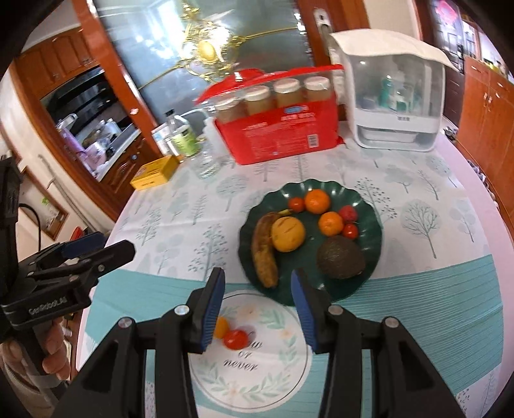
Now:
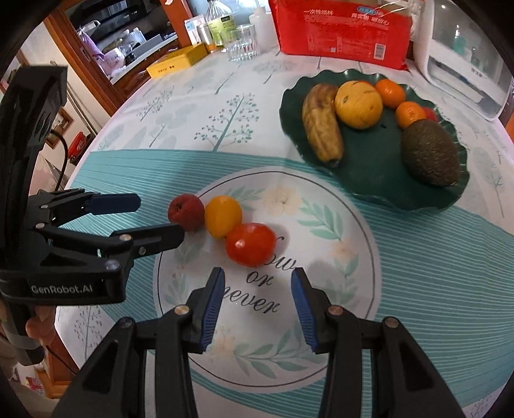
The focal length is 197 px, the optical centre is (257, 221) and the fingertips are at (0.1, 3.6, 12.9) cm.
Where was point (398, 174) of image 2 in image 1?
[318, 276]
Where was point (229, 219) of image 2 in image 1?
[222, 327]
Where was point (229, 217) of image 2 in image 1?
[222, 326]
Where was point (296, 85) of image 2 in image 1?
[247, 220]
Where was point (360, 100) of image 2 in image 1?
[284, 239]
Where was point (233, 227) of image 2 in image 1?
[225, 332]
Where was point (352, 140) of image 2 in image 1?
[287, 260]
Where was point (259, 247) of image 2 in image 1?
[240, 340]
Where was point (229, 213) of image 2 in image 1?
[221, 326]
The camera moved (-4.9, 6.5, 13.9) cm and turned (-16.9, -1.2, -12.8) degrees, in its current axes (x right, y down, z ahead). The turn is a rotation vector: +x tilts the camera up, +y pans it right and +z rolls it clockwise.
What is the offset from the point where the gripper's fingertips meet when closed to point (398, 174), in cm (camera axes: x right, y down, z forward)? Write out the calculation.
Match in image 1: (318, 276)
Lens distortion: too large to triangulate
Depth ≈ 15.1 cm
Right of the camera ≈ 13.7 cm
Down from the camera ≈ -4.6 cm
Offset = (right, down, depth) − fingertips = (13.7, -4.6, 15.1) − (0.1, 3.6, 12.9) = (13.6, -8.2, 2.2) cm
Between the fingers? no
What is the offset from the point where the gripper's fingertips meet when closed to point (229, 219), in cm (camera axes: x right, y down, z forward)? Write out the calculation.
Match in image 1: (222, 327)
Lens distortion: too large to triangulate
Depth ≈ 14.8 cm
Right of the camera = (x − centre x) × depth / focal length = (229 − 257) × 14.8 / 197 = -2.1 cm
Down from the camera = (y − centre y) × depth / focal length = (219 − 221) × 14.8 / 197 = -0.2 cm
Offset = (right, down, depth) − fingertips = (-2.1, -0.2, 14.8) − (0.1, 3.6, 12.9) = (-2.2, -3.8, 1.9) cm
Between the fingers? no
